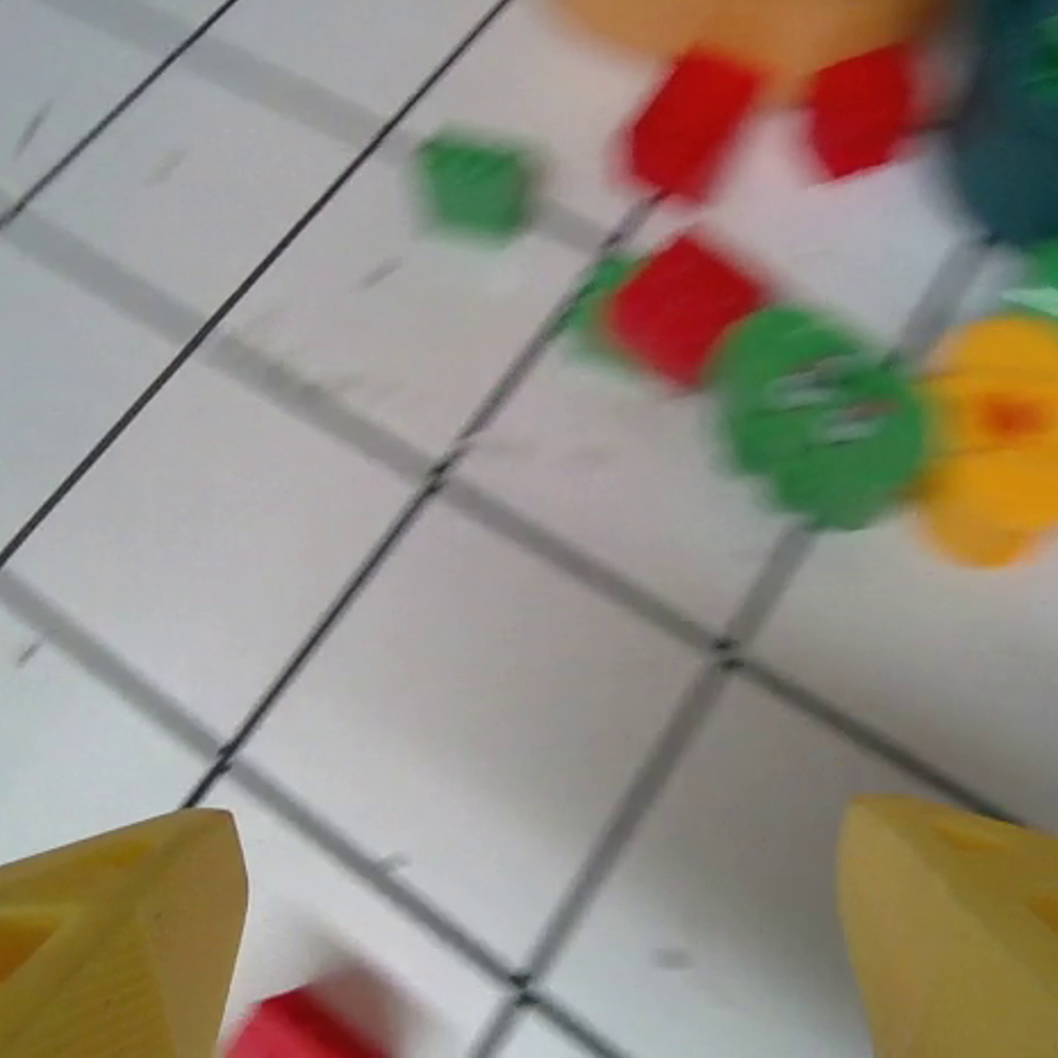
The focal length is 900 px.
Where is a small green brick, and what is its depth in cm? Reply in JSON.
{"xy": [478, 183], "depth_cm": 28.1}
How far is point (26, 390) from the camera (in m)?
0.299
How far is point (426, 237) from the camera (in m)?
0.309
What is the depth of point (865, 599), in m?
0.249
